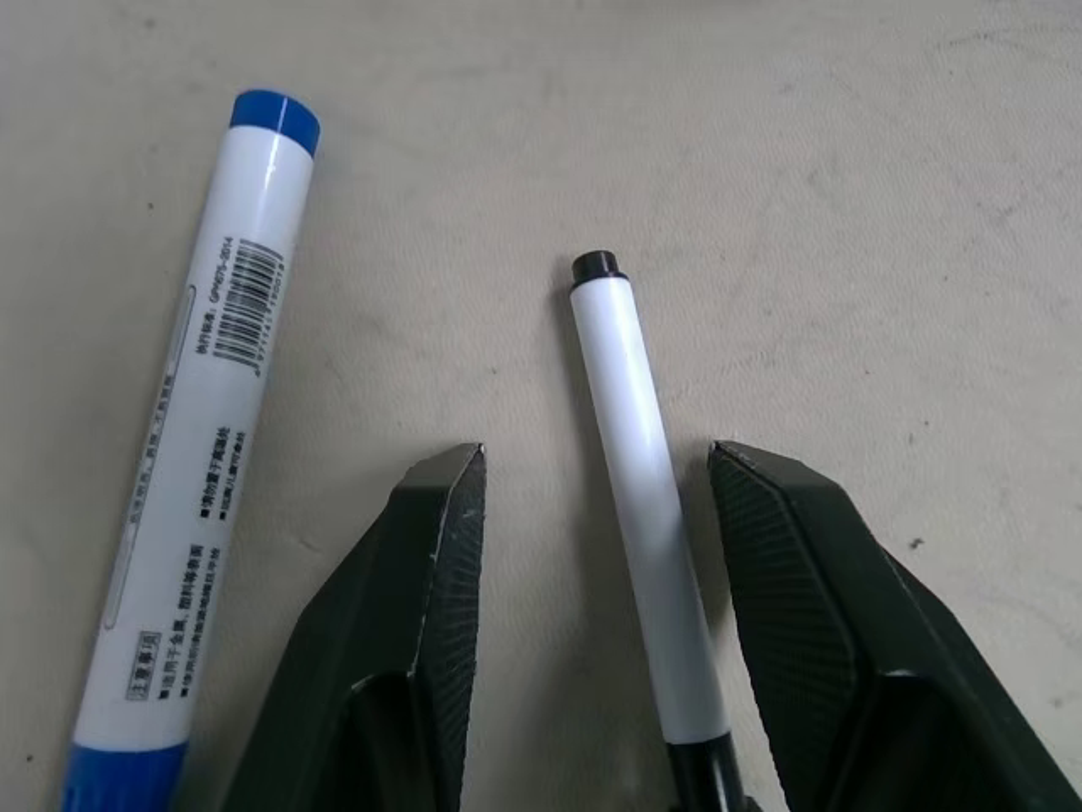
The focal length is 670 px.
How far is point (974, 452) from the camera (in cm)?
10.3
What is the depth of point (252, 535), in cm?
9.9
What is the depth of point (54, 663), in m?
0.094
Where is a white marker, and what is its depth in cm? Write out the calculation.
Pixel: (132, 723)
Opposite edges: (144, 445), (244, 469)
Apparent size = √((244 − 144)² + (469 − 445)²) = 103 px
Physical size ≈ 1.3 cm
Depth = focal length × physical size / apparent size = 670 × 1.3 / 103 = 8.5 cm
